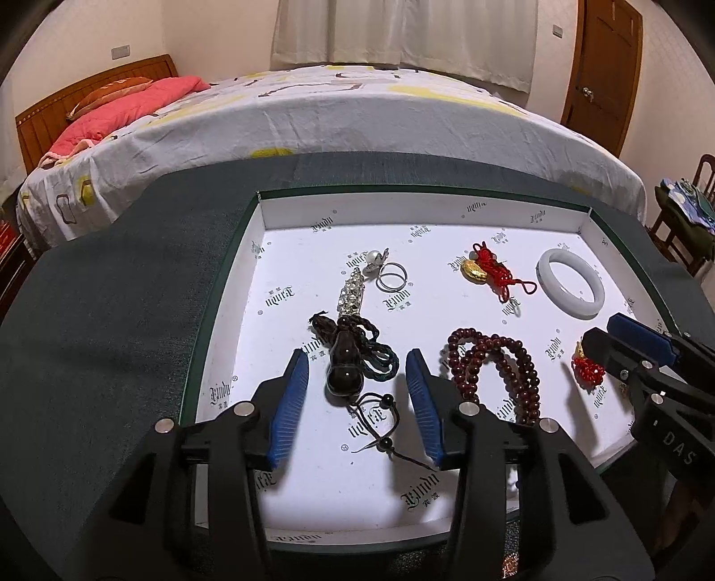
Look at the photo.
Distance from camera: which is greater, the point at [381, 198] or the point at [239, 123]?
The point at [239, 123].
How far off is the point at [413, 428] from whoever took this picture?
11.3 centimeters.
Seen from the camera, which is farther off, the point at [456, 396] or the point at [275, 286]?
The point at [275, 286].
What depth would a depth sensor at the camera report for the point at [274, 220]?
20.4 centimeters.
